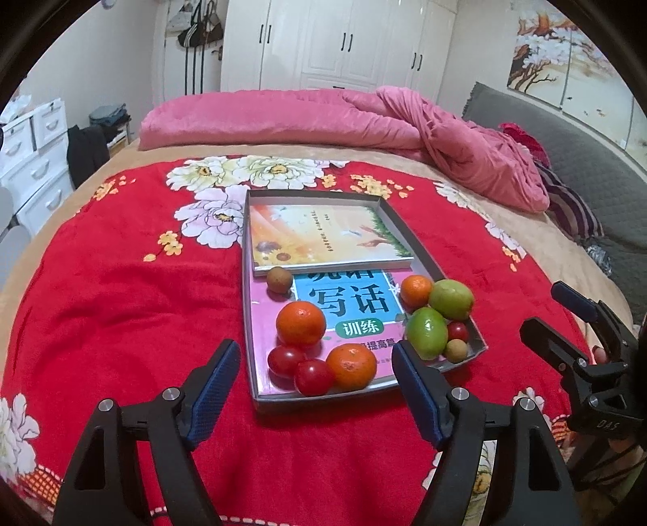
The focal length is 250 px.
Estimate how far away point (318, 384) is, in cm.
15.8
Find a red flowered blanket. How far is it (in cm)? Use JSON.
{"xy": [131, 300], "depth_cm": 21.1}
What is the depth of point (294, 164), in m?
0.474
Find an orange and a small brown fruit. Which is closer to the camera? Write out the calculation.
Orange: pixel (299, 320), depth ≈ 19.2 cm
Small brown fruit: pixel (279, 278), depth ≈ 24.1 cm
Depths: 19.2 < 24.1
Closer to the camera: orange
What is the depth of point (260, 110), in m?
0.608
